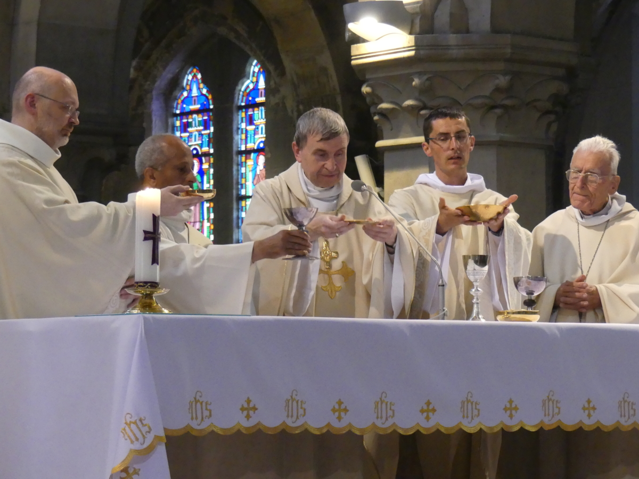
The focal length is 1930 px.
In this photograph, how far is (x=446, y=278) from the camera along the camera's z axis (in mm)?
8607

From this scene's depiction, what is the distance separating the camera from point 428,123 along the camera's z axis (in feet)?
30.0

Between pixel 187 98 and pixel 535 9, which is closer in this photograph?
pixel 535 9

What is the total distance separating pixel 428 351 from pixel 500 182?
660 cm

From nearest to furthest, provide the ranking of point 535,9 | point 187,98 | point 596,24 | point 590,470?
1. point 590,470
2. point 535,9
3. point 596,24
4. point 187,98

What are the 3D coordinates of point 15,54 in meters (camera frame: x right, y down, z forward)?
(-2.61, -1.60, 16.57)

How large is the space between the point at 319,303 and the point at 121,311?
1.29 metres

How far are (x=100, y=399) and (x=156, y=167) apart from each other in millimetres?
3818

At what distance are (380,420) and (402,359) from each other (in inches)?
7.8

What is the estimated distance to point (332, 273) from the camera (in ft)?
29.3

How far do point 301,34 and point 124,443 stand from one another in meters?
13.0

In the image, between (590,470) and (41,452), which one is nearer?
(41,452)

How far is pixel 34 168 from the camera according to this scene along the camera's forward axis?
7778mm

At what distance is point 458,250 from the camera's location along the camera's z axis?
912cm

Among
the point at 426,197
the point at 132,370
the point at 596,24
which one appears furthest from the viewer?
the point at 596,24

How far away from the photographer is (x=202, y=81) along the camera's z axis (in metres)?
23.8

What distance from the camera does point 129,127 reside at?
17320 millimetres

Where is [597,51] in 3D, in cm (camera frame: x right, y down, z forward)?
(236, -159, 1632)

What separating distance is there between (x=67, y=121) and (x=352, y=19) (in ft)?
15.9

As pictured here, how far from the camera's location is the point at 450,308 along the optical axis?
8.95 m

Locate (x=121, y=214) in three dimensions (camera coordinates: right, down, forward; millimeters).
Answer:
(-760, -95, 7379)

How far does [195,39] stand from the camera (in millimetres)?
23093

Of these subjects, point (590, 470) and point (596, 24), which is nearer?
point (590, 470)
